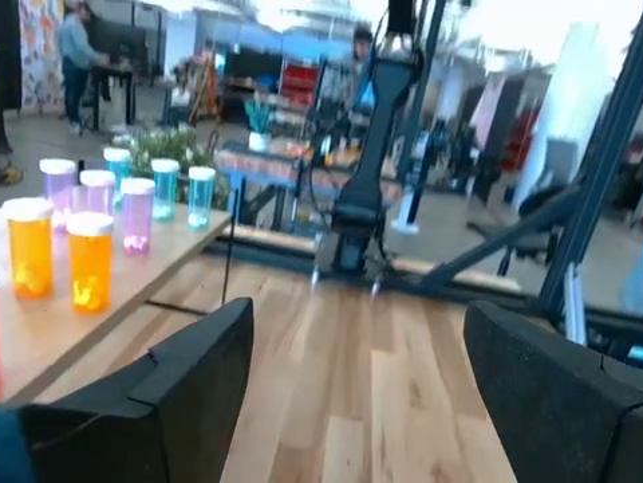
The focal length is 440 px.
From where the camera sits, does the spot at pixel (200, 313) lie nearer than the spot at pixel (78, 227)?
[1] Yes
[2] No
[2]
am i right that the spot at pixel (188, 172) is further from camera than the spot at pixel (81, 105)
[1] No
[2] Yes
[1]
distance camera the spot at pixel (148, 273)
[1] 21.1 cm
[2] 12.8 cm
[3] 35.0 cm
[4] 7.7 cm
[3]
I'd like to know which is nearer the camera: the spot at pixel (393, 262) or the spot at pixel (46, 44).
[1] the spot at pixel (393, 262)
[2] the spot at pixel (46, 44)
[1]
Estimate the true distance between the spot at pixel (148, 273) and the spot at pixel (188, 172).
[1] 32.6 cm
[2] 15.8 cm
[1]
